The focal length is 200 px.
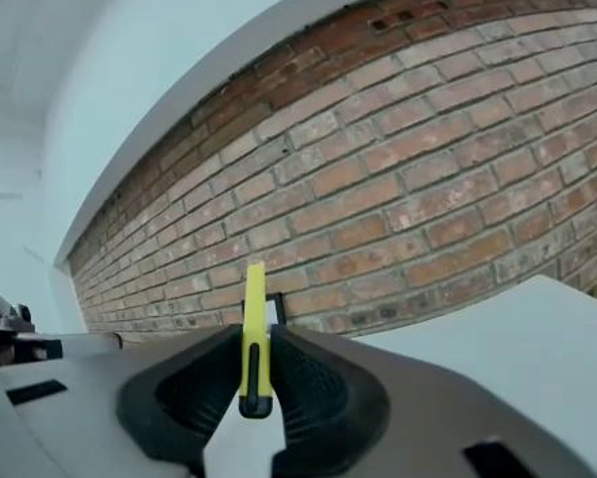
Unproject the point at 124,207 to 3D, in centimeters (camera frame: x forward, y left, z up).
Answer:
(65.2, 71.3, 12.8)

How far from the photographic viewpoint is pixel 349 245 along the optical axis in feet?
1.361

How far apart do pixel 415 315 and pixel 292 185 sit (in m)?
0.374

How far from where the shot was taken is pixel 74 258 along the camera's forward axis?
3.187 feet

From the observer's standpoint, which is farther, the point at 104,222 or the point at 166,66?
the point at 104,222

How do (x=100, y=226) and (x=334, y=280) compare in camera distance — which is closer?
(x=334, y=280)

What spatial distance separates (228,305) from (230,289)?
5.0 cm

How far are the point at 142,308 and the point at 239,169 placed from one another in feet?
2.343

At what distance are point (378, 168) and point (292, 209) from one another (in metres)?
0.197

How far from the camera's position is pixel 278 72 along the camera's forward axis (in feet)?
1.345

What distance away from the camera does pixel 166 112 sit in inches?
16.24

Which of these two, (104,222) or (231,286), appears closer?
(231,286)

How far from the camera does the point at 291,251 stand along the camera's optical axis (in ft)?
1.491

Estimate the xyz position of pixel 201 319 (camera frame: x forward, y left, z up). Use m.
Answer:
(0.563, 0.291, -0.255)

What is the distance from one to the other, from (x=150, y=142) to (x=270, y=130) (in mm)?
396

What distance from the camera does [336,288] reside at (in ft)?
1.415

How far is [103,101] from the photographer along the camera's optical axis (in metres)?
0.451

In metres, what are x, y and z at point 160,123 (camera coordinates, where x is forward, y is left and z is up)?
(0.435, 0.376, 0.325)

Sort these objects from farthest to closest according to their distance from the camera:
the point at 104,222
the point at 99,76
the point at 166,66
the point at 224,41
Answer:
the point at 104,222, the point at 99,76, the point at 166,66, the point at 224,41

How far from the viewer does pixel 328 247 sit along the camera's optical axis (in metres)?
0.428

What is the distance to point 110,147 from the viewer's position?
44.4 cm

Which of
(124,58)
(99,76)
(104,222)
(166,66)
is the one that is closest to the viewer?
(166,66)

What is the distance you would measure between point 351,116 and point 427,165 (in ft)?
0.580
